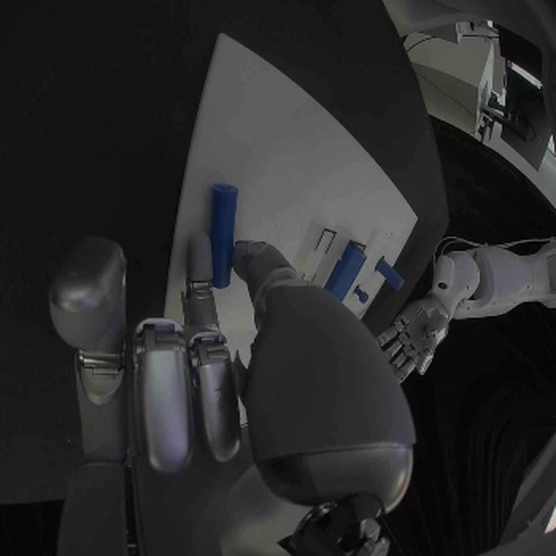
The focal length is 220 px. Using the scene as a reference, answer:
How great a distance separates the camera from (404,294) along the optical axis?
0.59 meters

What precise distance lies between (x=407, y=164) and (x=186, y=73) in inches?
10.84

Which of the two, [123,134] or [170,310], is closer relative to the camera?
[123,134]

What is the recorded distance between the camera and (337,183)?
18.0 cm

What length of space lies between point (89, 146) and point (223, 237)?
8.2 centimetres

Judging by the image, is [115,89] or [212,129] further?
[212,129]

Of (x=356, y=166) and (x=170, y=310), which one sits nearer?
(x=170, y=310)

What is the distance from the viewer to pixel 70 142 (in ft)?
0.20

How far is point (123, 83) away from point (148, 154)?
0.03 meters

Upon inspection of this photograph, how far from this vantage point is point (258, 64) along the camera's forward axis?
0.09 m

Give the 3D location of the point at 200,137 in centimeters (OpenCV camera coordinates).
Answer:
(-3.8, -6.0, 9.8)

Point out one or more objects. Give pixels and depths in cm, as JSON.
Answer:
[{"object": "peg", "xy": [224, 220], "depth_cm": 11.8}]

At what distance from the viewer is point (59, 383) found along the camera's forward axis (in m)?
0.10

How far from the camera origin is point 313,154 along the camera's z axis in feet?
0.49

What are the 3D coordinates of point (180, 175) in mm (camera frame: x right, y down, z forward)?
(-51, -46, 104)

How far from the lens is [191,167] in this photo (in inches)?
4.09

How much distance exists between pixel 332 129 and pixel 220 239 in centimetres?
10.7

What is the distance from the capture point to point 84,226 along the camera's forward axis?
0.264 ft
